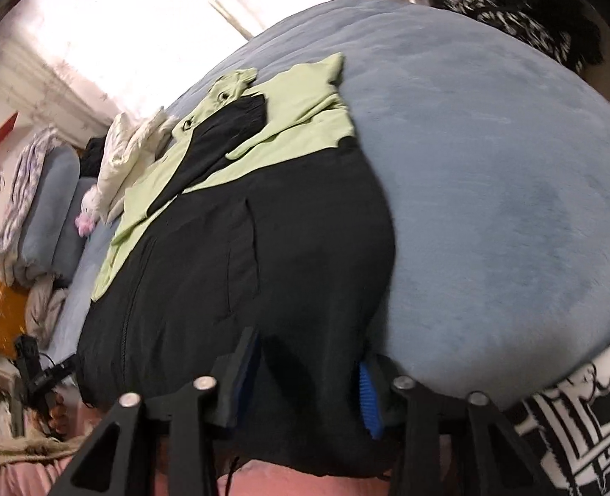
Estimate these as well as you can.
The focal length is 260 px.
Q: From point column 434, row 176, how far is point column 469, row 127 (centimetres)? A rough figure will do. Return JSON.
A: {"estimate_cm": 6}
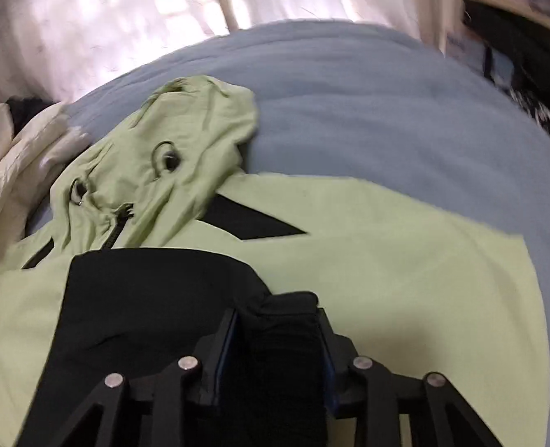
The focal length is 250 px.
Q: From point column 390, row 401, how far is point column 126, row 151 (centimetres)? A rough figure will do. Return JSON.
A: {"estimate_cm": 27}
